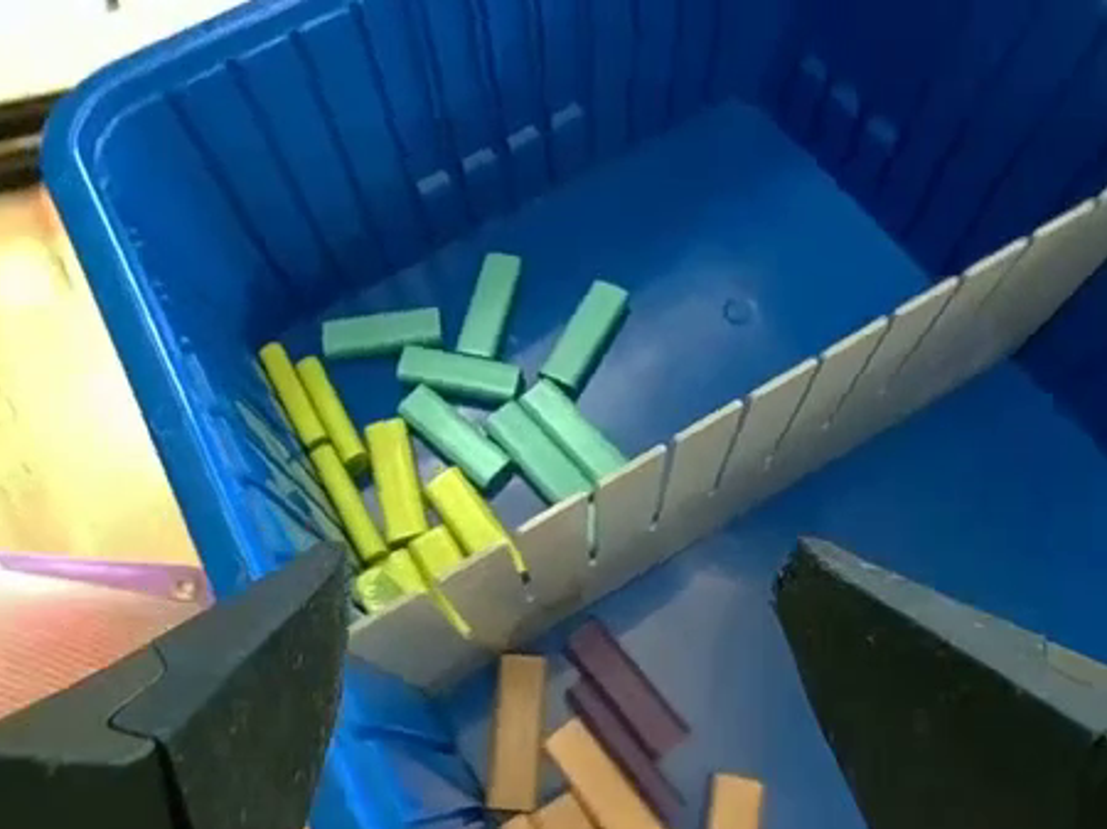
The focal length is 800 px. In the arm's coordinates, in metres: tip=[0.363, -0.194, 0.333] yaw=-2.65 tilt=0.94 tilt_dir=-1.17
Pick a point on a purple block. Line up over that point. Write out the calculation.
Purple block: pixel (586, 702)
Where the gripper would land: (458, 818)
Error right in the picture ≈ 0.069 m
Error up in the picture ≈ 0.068 m
Picture right, in the arm's axes = (cos(yaw), sin(yaw)) = (cos(-2.65), sin(-2.65)) = (-0.882, -0.472)
Picture up, in the arm's axes = (-sin(yaw), cos(yaw)) = (0.472, -0.882)
Move = error right × picture right + error up × picture up = 0.069 × (-0.882, -0.472) + 0.068 × (0.472, -0.882) = (-0.029, -0.093) m
Target = tip + move = (0.363, -0.194) + (-0.029, -0.093) = (0.334, -0.287) m
Length of the move = √((-0.029)² + (-0.093)²) = 0.097 m
Lined up already (within 0.02 m)? 0.097 ≥ 0.02, so no
